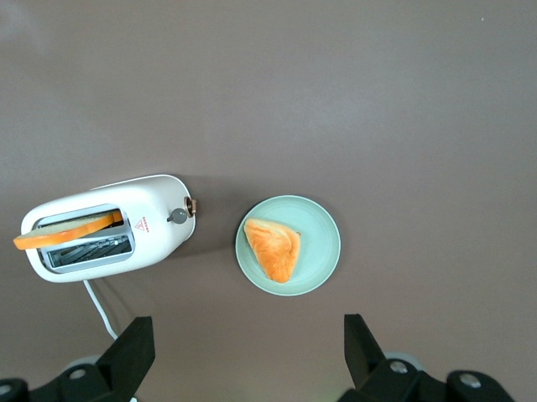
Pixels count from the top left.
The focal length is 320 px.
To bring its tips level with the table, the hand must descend 46.9cm.
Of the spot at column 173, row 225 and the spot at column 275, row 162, the spot at column 173, row 225 is higher.
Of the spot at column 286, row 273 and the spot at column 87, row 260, the spot at column 87, row 260 is higher.
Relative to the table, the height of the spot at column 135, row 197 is 15.9cm.
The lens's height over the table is 61.4cm.
